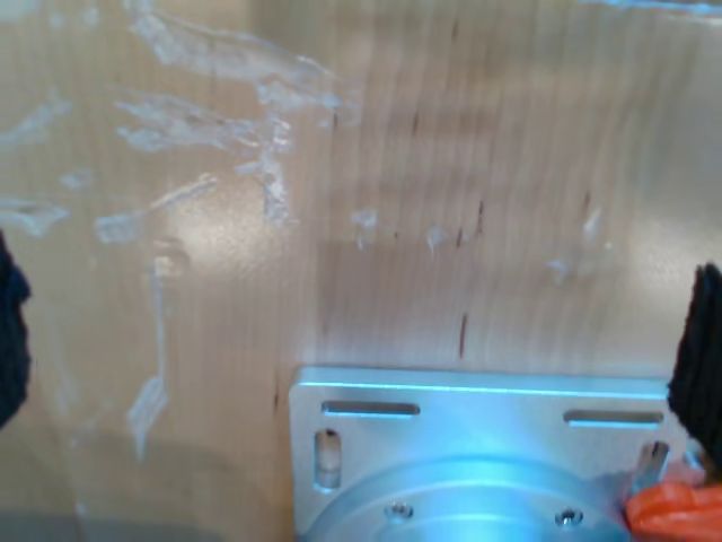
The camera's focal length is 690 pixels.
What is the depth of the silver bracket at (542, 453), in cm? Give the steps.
Real size: about 13.0 cm
Edge pixels: (291, 453), (697, 453)
Size in pixels = 697 - 291 = 406 px
Depth = focal length * real size / size in pixels = 690 * 13.0 / 406 = 22.1 cm
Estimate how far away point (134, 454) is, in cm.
23.3
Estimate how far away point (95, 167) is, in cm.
17.7
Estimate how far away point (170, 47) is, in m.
0.161
